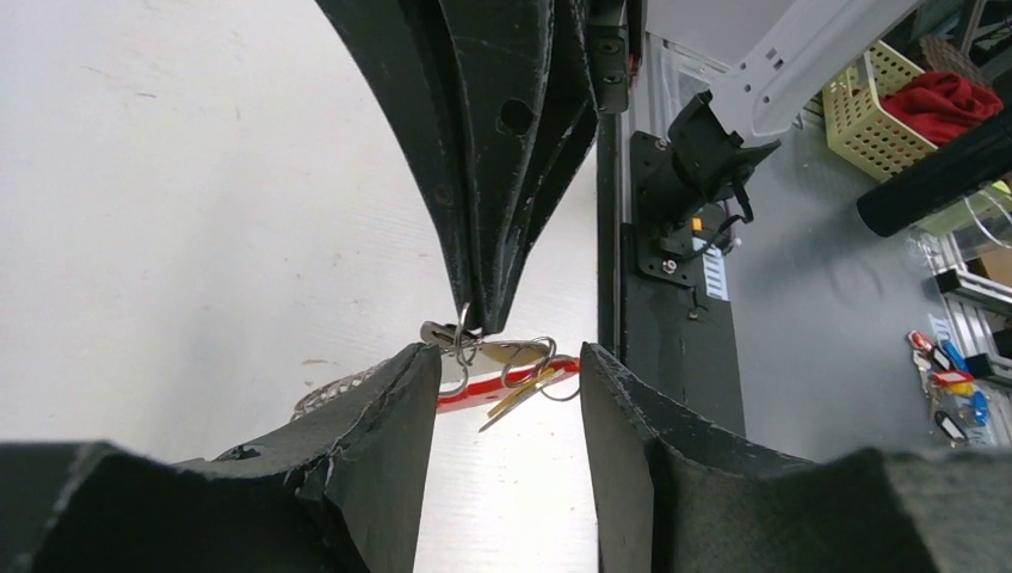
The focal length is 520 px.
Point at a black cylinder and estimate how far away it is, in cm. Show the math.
Position in the image: (972, 161)
Endpoints: (931, 154), (958, 199)
Size in pixels = sqrt((958 - 931)**2 + (199 - 154)**2) = 52 px
Real size ~ 6.6 cm
Depth = focal length * real size / size in pixels = 520 * 6.6 / 52 = 66.0 cm
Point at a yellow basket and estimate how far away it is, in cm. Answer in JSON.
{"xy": [869, 137], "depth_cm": 73.4}
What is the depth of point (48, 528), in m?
0.031
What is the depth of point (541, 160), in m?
0.154
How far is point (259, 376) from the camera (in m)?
0.361
